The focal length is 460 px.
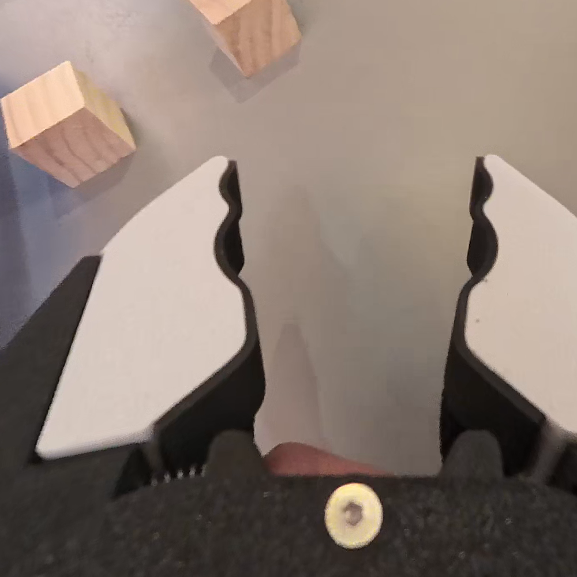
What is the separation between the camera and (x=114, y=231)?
9.50 inches

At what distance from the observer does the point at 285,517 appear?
0.06m

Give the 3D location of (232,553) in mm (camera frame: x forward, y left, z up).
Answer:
(54, 4, -25)

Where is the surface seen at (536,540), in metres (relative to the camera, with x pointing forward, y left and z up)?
(0.050, -0.026, -0.025)

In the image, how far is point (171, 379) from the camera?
0.07 metres

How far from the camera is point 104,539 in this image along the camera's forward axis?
5.7 centimetres

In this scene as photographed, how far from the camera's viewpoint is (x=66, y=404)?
74 mm

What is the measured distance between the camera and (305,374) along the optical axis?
18.6cm

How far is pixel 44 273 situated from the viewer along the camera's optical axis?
0.25 meters

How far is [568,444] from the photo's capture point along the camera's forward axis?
0.06m

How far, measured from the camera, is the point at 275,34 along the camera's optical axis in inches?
8.96
